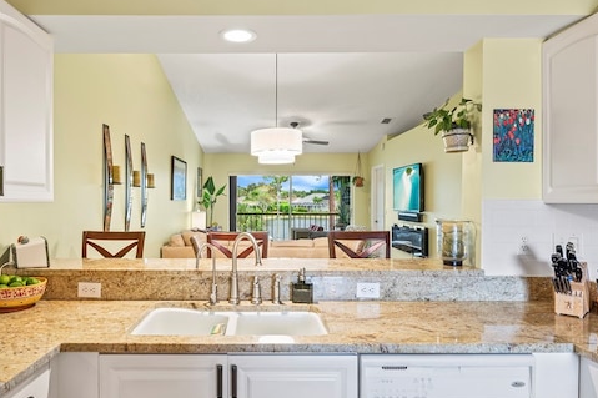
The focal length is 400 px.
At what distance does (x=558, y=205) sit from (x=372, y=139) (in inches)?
253

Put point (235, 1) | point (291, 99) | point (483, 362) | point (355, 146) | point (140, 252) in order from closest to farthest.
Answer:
point (483, 362)
point (235, 1)
point (140, 252)
point (291, 99)
point (355, 146)

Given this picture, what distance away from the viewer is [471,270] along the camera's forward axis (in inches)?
74.9

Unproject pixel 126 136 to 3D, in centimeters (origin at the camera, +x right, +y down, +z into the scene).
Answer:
(-177, -64, 436)

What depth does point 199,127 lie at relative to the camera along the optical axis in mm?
7855

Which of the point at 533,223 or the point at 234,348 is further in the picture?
the point at 533,223

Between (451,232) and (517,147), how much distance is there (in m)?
0.52

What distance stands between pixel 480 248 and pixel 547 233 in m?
0.33

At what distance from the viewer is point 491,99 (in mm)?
1934

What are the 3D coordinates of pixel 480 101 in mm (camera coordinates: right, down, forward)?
(902, -482, 1974)

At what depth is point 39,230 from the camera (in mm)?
2708

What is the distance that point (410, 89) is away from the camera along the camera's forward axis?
18.9 ft

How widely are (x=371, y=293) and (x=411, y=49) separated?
128cm

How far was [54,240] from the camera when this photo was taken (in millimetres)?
2944

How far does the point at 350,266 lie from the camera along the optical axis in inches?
80.2

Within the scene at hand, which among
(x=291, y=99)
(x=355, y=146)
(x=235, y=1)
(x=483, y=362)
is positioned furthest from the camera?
(x=355, y=146)

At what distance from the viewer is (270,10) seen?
1.81 meters

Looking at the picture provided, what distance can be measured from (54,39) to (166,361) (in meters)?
1.68

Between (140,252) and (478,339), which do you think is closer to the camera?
(478,339)

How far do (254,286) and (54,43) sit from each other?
1570 mm

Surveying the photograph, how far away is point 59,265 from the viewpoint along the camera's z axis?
2.16m

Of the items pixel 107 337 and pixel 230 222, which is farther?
pixel 230 222

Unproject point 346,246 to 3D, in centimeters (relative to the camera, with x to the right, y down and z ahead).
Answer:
(35, 35, 291)
